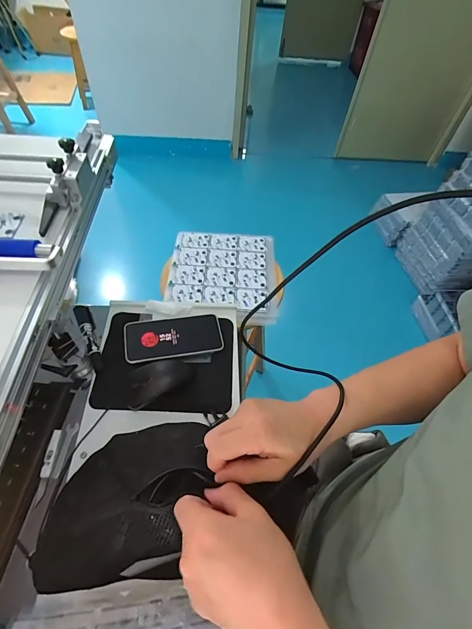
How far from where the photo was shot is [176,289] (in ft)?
2.341

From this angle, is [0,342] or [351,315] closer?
[0,342]

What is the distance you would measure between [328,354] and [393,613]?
5.311 feet

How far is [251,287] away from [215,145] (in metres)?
1.973

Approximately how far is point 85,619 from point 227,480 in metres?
0.202

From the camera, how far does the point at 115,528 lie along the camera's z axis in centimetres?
33.7

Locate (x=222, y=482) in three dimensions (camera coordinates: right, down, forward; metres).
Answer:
(-0.013, 0.170, 0.326)

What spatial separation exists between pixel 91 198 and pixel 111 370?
29.5 centimetres

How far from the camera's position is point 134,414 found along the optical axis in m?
0.481

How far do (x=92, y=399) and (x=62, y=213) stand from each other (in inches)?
11.73

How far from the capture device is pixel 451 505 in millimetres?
241

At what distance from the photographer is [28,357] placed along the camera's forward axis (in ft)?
1.223

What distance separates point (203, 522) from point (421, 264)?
5.250 ft

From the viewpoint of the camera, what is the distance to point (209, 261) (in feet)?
2.523

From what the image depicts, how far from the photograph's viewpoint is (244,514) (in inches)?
11.57

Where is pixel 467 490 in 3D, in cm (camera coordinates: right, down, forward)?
(16.8, 12.7, 23.3)

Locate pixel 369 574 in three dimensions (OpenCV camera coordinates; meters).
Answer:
(0.116, 0.227, 0.281)

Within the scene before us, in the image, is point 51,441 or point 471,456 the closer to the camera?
point 471,456

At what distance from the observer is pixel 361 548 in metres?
0.302

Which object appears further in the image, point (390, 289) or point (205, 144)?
point (205, 144)

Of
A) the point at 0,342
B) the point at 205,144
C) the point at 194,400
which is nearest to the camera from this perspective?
the point at 0,342

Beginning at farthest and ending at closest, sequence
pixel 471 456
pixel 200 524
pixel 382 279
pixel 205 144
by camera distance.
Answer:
1. pixel 205 144
2. pixel 382 279
3. pixel 200 524
4. pixel 471 456

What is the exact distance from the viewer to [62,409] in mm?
479
